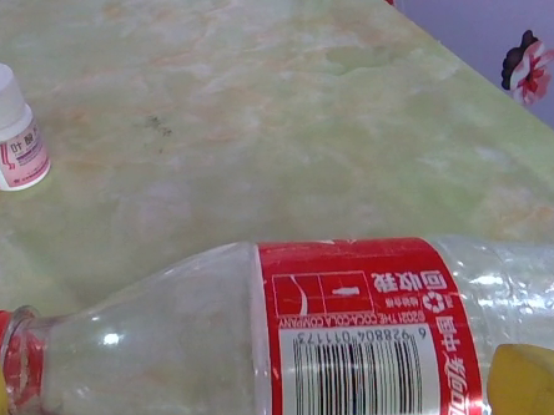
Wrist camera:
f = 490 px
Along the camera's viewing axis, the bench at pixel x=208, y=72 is two hundred seventy-five millimetres out.
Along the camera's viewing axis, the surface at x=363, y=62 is two hundred ninety millimetres out.
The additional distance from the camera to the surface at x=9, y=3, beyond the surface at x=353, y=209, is one hundred four millimetres.
